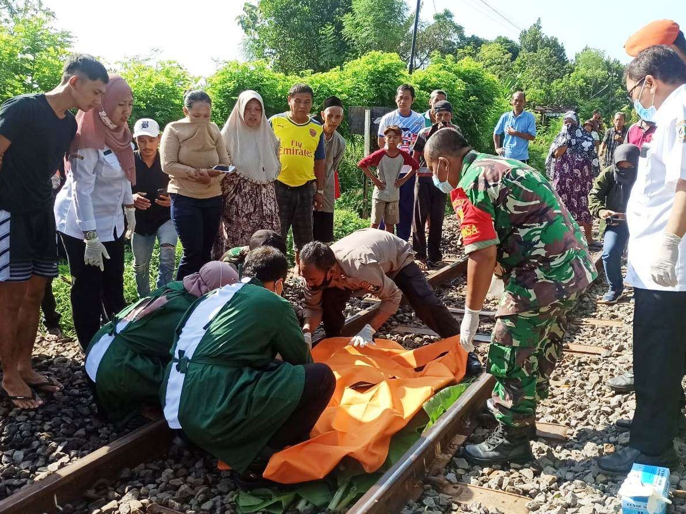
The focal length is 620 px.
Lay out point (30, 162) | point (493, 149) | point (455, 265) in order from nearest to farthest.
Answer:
point (30, 162) → point (455, 265) → point (493, 149)

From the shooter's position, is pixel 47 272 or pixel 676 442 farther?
pixel 47 272

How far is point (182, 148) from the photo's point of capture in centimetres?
538

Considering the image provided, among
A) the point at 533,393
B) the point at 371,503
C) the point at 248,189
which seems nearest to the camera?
the point at 371,503

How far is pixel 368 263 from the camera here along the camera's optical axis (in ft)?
14.1

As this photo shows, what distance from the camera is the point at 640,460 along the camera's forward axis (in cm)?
301

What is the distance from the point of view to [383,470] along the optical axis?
3303 millimetres

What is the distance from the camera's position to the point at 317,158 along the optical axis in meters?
6.79

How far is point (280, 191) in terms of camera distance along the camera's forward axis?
21.4ft

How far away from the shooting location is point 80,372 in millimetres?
4586

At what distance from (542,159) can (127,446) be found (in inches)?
809

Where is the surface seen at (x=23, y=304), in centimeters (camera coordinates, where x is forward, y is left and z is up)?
(410, 207, -31)

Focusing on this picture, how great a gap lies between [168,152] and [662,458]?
14.0ft

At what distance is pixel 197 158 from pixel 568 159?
599 cm

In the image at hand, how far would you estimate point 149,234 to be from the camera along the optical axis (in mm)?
5655

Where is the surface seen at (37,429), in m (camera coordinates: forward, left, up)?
(3.74, 1.81, -1.02)

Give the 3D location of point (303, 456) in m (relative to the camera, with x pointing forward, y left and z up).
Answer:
(3.15, 0.20, -1.01)

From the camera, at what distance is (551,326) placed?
127 inches

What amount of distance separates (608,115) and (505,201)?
5077 centimetres

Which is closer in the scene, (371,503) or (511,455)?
(371,503)

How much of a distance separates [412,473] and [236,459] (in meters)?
0.89

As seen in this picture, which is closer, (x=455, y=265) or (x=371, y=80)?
(x=455, y=265)

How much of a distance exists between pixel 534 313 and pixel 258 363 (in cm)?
144
